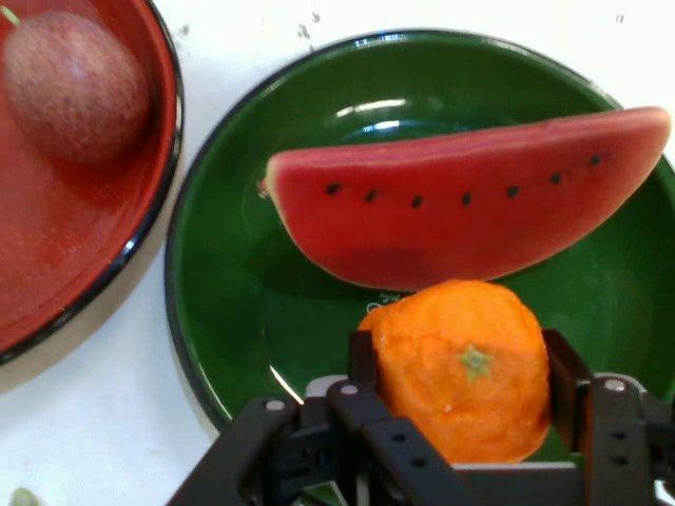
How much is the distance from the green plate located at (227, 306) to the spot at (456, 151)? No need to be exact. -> 13 centimetres.
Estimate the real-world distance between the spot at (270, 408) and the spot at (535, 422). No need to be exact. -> 7 centimetres.
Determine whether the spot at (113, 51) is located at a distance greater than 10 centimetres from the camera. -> Yes.
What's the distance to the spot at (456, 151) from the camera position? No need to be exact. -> 19 centimetres.
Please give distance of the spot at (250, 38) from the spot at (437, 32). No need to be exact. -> 10 centimetres.
